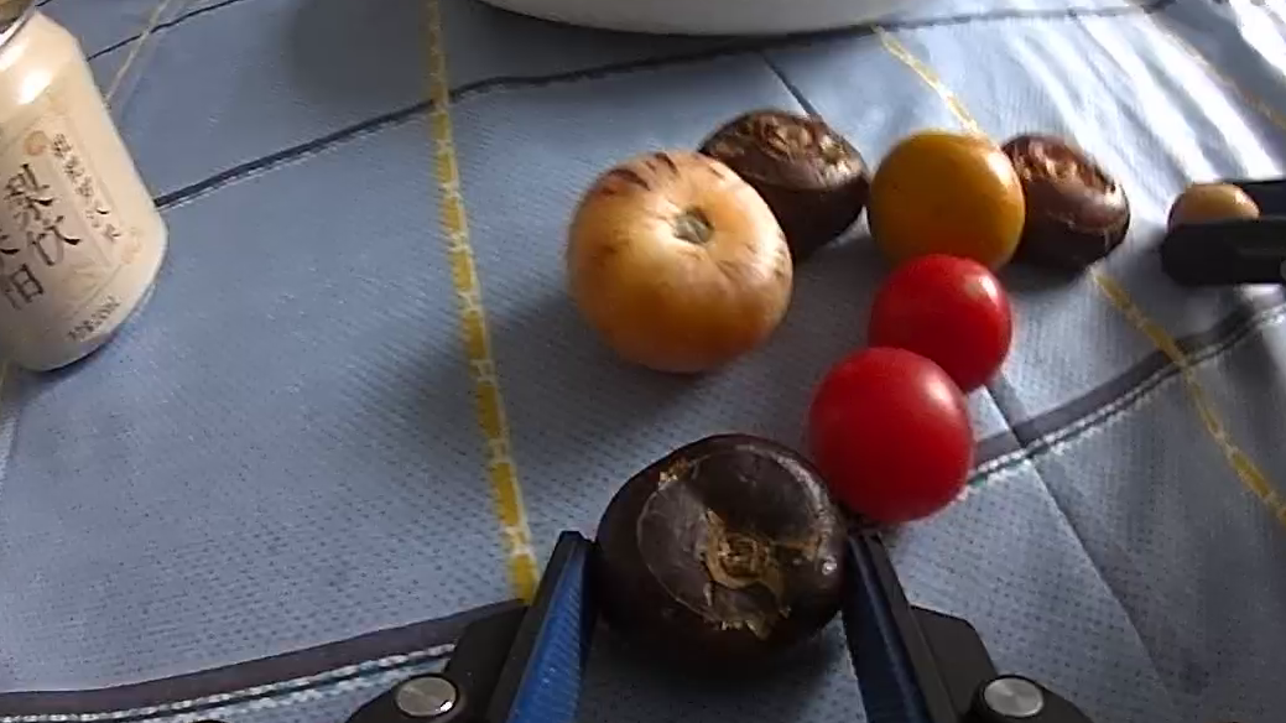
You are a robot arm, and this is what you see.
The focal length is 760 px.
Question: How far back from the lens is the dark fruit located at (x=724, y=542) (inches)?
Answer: approx. 4.4 in

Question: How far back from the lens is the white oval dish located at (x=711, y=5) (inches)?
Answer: approx. 8.2 in

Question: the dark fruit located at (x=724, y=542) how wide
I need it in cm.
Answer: approx. 3.8 cm

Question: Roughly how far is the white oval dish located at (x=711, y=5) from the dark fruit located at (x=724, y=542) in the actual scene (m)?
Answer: approx. 0.165 m

